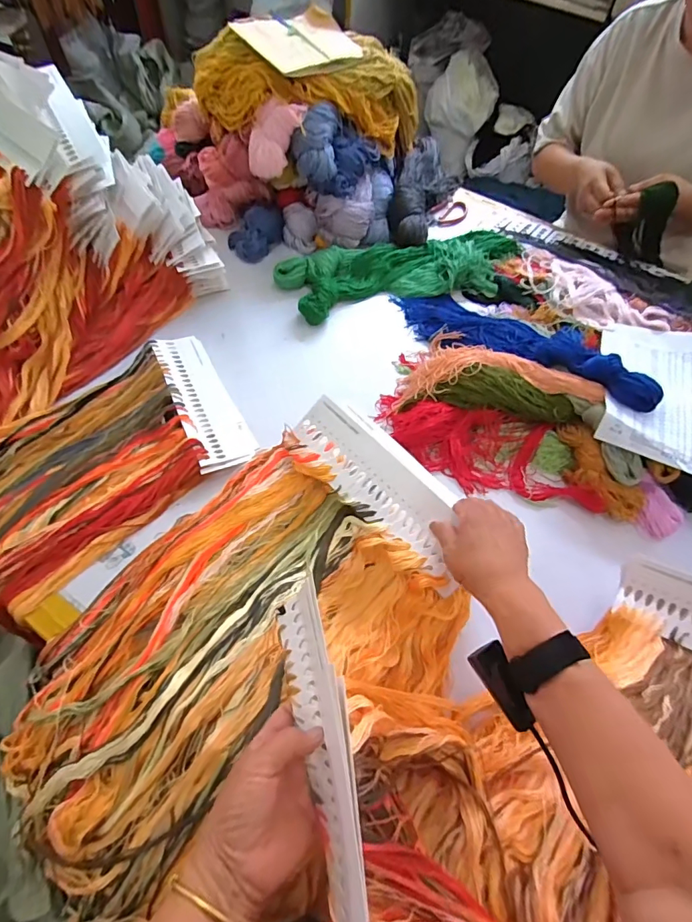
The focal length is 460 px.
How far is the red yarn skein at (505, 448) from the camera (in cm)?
70.3
